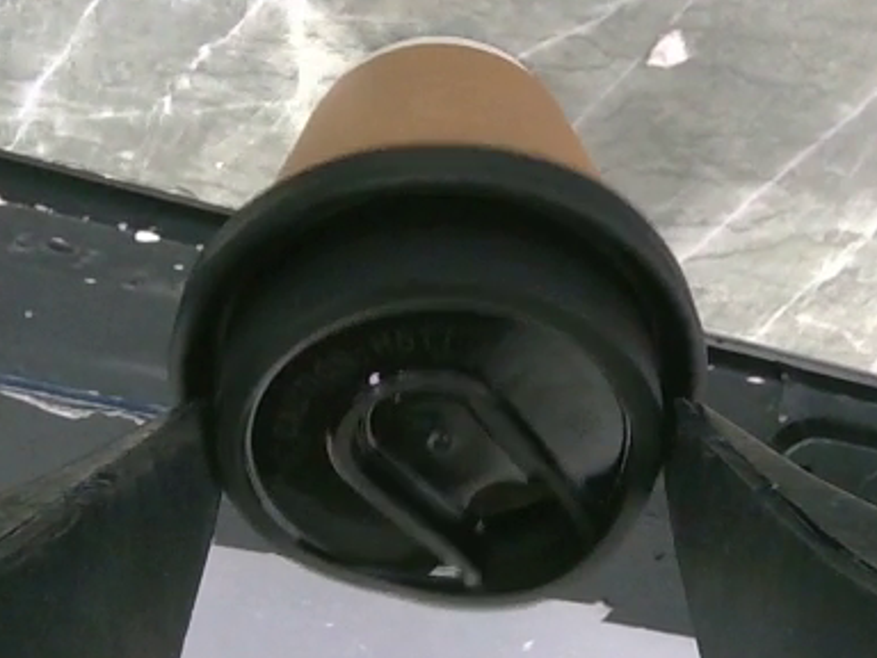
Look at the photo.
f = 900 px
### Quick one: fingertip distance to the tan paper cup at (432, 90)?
6.6 centimetres

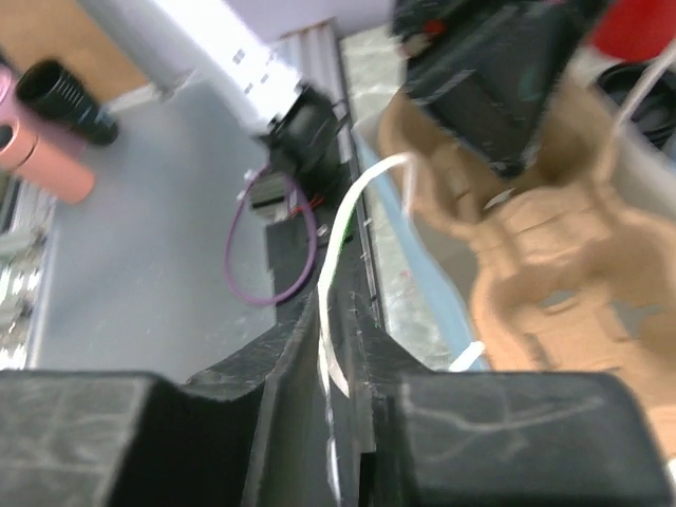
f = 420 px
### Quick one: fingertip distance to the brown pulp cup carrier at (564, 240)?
12.3 centimetres

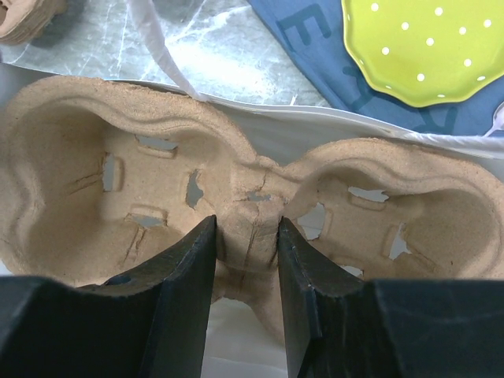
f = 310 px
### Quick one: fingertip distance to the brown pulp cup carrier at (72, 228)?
8.4 centimetres

